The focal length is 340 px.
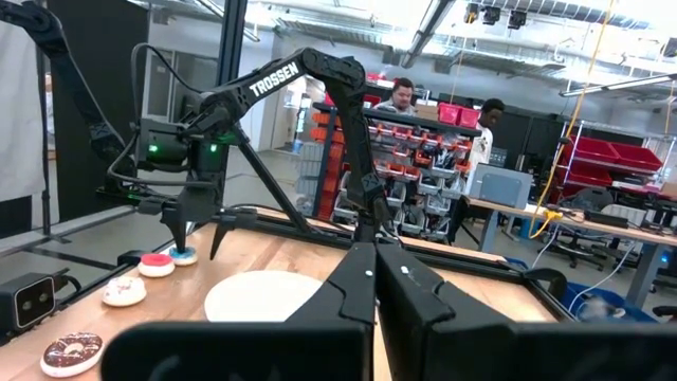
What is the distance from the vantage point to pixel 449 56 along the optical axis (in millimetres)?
4670

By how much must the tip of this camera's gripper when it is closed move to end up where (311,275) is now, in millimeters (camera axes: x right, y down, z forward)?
(-61, 128, 496)

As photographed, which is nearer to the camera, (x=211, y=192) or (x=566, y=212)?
(x=211, y=192)

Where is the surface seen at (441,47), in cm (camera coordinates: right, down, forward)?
(136.2, -194.3, 458.9)

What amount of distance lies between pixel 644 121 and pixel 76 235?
625.4cm

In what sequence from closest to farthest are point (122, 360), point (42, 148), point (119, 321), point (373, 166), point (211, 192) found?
point (122, 360) < point (119, 321) < point (211, 192) < point (373, 166) < point (42, 148)

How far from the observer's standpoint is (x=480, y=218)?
7.921ft

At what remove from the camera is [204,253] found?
61.7 cm

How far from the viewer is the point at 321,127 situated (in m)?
2.66

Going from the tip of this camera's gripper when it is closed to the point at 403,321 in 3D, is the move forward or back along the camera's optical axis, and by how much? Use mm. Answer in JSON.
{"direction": "back", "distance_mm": 37}

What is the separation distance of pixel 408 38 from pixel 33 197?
433.0 cm

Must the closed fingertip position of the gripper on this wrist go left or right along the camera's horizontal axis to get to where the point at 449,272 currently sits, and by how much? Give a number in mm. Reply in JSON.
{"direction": "right", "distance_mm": 223}

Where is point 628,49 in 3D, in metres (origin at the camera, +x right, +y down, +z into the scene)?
(3.435, -1.699, 4.051)

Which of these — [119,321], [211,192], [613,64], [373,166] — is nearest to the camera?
[119,321]

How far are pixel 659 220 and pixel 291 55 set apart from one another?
3.36 metres

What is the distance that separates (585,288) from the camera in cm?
239.1

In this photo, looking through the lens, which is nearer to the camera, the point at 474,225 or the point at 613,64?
the point at 474,225

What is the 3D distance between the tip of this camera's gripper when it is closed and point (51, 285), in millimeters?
445

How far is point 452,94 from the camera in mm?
4666

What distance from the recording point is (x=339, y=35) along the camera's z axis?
4833mm

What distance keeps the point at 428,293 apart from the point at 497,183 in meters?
2.28

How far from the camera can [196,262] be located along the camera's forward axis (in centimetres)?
57.6

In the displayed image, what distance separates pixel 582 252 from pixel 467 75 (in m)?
2.61

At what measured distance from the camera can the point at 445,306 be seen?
64mm

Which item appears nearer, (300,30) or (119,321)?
(119,321)

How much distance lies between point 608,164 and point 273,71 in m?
4.01

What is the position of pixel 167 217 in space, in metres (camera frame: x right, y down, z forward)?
(-0.266, 0.039, 0.529)
